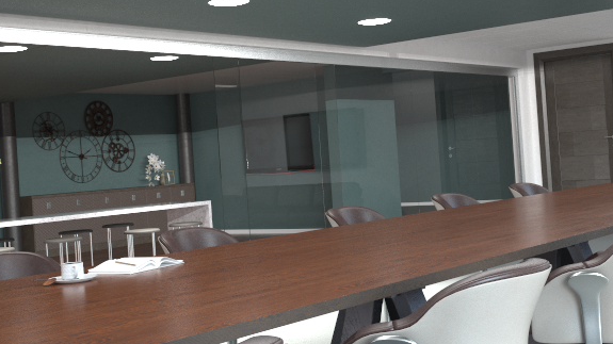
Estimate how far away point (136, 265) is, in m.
3.108
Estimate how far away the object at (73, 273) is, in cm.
286.1
